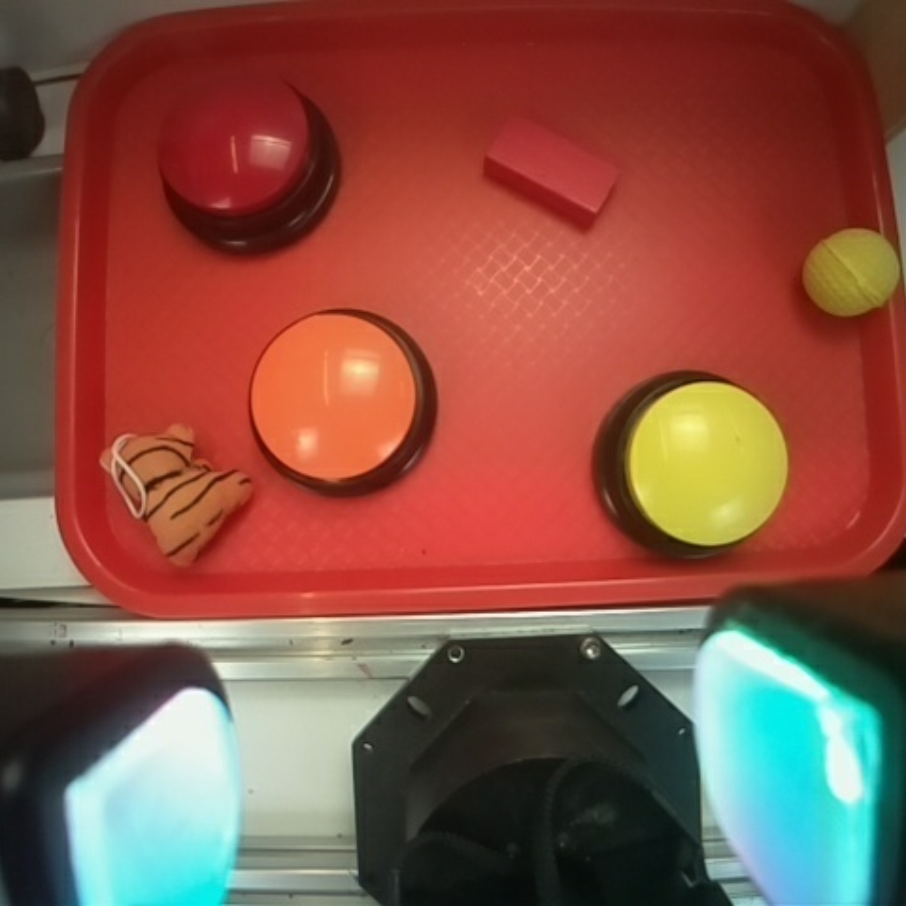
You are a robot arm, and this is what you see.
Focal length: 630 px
**Does the block stretch wider than 4.3 centimeters?**
No.

**Please report the distance between the lens and the block.**
29 centimeters.

**Give me a length estimate for the block.**
6 centimeters.

